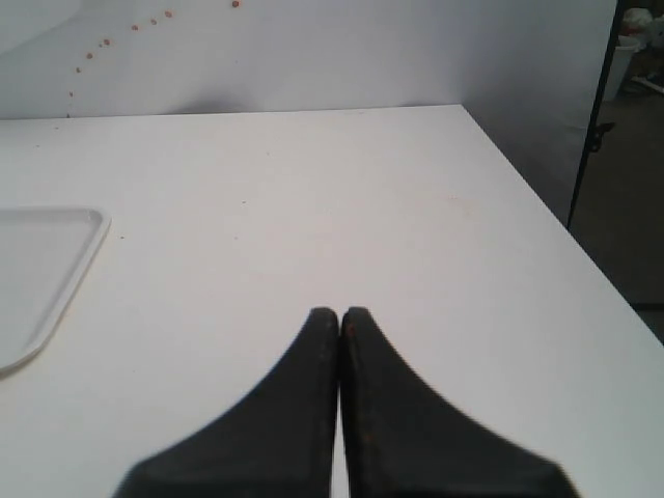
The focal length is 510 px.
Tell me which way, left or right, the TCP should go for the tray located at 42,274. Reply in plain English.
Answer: For alignment with the tray located at 42,274, the direction of travel is left.
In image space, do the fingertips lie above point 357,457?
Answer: Yes.
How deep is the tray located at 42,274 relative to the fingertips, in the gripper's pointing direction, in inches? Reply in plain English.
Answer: Projected onto the approach axis, the distance from the fingertips to the tray located at 42,274 comes to 10.9in.
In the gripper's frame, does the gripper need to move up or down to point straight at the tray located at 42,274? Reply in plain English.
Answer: In the end effector's frame, pointing straight at the tray located at 42,274 requires the gripper to move down.
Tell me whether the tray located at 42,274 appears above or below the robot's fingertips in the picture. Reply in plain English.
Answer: The tray located at 42,274 appears above the robot's fingertips in the picture.
